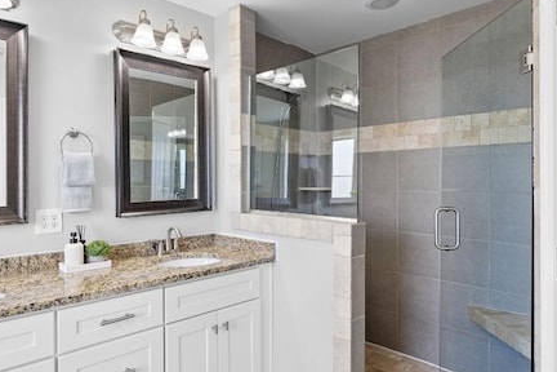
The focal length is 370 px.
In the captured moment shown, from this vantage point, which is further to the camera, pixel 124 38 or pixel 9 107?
pixel 124 38

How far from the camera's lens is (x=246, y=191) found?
8.20 feet

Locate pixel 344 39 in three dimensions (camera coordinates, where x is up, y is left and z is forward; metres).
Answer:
(1.19, -0.53, 3.11)

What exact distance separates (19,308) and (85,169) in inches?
32.5

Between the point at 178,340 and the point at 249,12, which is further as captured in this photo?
the point at 249,12

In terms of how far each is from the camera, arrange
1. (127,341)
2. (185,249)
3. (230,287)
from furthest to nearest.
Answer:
1. (185,249)
2. (230,287)
3. (127,341)

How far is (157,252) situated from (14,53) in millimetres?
1290

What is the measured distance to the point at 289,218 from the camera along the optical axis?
7.09 ft

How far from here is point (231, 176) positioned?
8.32ft

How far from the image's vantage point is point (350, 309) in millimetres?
1851

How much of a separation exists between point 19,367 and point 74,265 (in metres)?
0.56

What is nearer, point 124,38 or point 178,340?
point 178,340

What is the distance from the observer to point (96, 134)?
202 centimetres

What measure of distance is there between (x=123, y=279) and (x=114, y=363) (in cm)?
35

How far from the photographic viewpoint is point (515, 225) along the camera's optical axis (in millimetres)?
2037

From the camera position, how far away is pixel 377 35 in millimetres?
3045

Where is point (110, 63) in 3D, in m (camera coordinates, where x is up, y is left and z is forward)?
(0.70, 0.97, 2.07)

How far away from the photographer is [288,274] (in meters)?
2.15

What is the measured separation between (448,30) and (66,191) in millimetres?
2668

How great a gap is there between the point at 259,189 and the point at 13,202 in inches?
55.0

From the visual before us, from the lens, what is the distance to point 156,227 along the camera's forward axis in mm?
2293

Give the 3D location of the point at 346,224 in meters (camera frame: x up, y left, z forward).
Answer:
(-0.19, -0.33, 1.90)

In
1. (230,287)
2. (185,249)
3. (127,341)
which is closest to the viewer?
(127,341)
